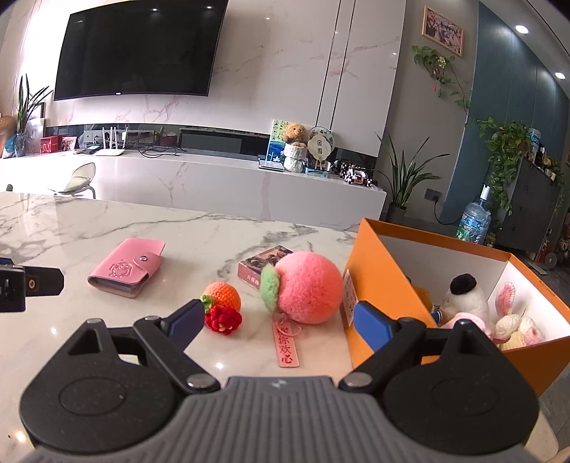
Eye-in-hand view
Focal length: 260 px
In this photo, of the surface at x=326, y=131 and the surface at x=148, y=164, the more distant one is the surface at x=326, y=131.
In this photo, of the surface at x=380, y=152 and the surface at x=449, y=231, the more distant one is the surface at x=449, y=231.
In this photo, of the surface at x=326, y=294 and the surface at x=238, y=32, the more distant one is the surface at x=238, y=32.
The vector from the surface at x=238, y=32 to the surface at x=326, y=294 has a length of 6 feet.
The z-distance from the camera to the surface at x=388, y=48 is 5 feet.
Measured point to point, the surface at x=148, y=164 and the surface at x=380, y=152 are 5 feet apart.
